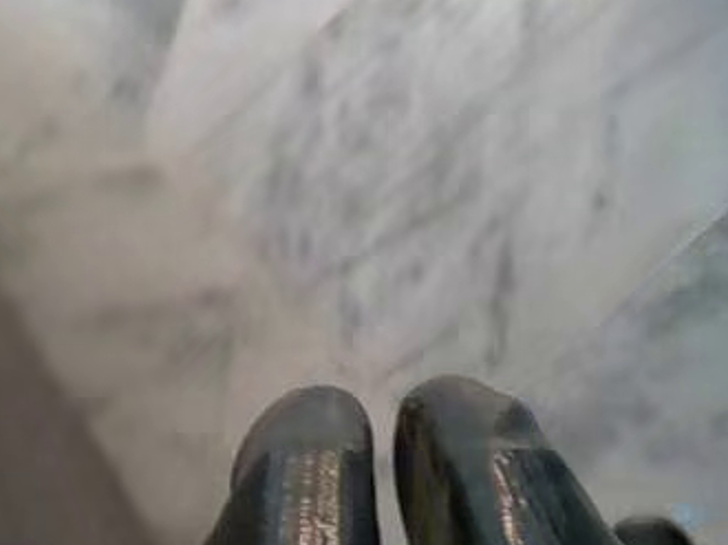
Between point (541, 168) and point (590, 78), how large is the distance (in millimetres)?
73

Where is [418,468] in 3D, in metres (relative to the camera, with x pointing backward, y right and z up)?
(-0.084, 0.005, -0.019)

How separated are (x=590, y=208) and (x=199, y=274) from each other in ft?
0.964

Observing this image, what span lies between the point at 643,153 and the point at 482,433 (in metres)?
0.600

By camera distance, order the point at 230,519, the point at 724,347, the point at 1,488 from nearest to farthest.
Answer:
the point at 230,519 → the point at 1,488 → the point at 724,347

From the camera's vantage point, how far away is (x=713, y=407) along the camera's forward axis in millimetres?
601

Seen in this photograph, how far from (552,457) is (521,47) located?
24.82 inches

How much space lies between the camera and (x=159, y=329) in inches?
27.21

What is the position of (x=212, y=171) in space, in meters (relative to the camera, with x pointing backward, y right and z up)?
(-0.705, -0.119, 0.079)

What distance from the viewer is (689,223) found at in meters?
0.626

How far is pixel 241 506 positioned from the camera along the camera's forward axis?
0.238 feet

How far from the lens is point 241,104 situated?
0.709 metres

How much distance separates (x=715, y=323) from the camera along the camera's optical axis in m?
0.611

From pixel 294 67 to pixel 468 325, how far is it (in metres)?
0.242

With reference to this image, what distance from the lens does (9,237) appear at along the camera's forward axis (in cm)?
75.1

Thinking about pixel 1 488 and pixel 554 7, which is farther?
pixel 554 7

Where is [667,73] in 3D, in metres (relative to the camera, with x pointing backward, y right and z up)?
(-0.648, 0.211, 0.138)

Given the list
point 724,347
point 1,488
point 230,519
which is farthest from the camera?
point 724,347

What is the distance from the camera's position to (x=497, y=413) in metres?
0.081

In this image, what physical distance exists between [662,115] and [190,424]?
16.03 inches

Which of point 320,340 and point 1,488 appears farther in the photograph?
point 320,340

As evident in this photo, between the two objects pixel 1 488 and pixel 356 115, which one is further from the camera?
pixel 356 115

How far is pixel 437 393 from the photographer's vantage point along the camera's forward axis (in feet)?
0.285
